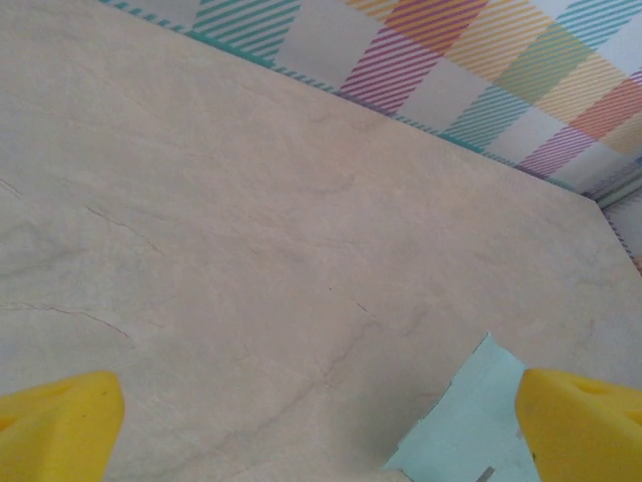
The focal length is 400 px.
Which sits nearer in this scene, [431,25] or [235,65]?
[235,65]

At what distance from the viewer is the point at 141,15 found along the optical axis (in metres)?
0.362

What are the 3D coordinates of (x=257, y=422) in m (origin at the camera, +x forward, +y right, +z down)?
(0.216, -0.032, 0.099)

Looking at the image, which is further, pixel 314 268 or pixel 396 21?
pixel 396 21

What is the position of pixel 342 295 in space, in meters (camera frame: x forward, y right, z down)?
(0.294, 0.020, 0.040)

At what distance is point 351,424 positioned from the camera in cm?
24.4

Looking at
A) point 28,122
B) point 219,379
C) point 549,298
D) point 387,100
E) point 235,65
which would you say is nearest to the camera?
point 219,379

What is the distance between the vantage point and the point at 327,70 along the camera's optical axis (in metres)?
0.445

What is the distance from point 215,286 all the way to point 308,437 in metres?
0.105

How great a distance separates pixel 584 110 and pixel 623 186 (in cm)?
25.5

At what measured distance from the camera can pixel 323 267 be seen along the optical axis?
29.9cm

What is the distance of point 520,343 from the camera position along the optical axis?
1.230ft

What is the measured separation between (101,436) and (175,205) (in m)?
0.194

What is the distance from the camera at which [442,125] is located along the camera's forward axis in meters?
0.541

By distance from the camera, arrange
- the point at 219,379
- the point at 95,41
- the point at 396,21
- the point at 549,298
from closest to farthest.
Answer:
the point at 219,379, the point at 95,41, the point at 396,21, the point at 549,298

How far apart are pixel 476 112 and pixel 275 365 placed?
45.5 cm

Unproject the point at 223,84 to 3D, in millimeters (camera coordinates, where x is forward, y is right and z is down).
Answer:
(352, -83, -141)

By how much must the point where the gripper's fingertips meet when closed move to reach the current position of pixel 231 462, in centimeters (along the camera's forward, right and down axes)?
(10.6, -4.4, 7.7)

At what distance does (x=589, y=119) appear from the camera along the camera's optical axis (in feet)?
1.896

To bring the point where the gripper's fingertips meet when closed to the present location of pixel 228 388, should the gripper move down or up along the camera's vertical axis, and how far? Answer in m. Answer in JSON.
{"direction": "down", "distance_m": 0.046}

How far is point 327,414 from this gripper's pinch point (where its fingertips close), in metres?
0.162

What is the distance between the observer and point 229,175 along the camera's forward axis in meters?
0.300

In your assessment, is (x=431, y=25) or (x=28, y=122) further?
(x=431, y=25)

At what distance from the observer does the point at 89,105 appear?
26.8 cm

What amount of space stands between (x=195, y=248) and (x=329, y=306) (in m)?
0.102

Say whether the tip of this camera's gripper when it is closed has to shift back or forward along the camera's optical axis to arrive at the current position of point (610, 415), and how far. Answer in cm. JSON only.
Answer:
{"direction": "back", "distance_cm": 2.6}

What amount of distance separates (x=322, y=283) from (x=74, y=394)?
220 millimetres
